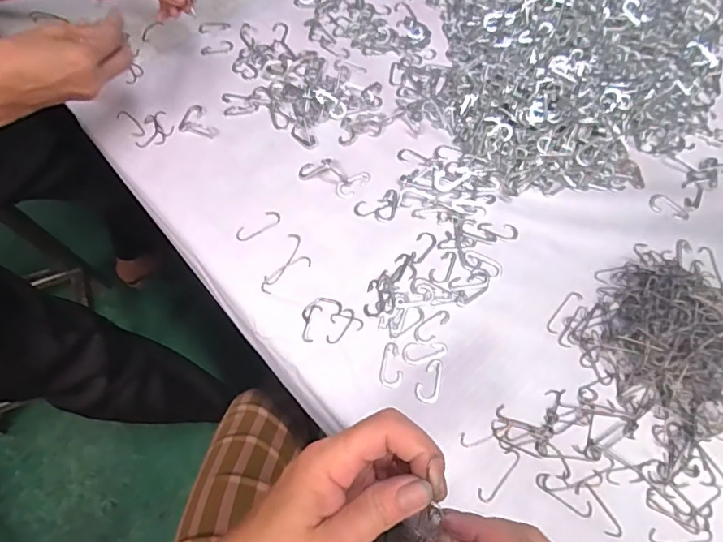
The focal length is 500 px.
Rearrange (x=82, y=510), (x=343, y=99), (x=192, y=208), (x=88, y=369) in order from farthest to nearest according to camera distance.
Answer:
1. (x=82, y=510)
2. (x=88, y=369)
3. (x=343, y=99)
4. (x=192, y=208)

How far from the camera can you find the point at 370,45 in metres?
0.57

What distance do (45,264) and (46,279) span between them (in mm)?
34

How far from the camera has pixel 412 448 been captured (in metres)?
0.24

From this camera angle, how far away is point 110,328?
776mm

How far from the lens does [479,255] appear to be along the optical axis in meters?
0.45

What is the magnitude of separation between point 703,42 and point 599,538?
0.54 m

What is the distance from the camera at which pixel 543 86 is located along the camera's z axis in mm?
490

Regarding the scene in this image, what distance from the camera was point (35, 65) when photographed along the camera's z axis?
38.1 centimetres

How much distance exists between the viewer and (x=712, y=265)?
44.4cm

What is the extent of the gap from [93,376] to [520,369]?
25.78 inches

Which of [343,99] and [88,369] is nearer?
[343,99]

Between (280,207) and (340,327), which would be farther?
(280,207)

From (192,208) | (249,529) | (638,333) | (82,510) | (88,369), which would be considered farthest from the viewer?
(82,510)

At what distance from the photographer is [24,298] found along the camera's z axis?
661 millimetres

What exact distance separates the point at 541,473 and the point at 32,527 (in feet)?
3.71

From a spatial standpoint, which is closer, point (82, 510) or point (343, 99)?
point (343, 99)

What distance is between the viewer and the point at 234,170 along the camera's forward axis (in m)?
0.49

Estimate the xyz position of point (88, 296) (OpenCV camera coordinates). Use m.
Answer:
(-0.644, 0.060, 1.170)

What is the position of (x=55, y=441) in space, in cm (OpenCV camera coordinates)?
(-69.1, 38.6, 112.1)

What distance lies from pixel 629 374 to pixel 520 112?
26.2cm

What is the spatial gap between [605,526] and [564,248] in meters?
0.23

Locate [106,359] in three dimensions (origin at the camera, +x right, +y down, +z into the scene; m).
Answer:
(-0.398, 0.139, 0.775)
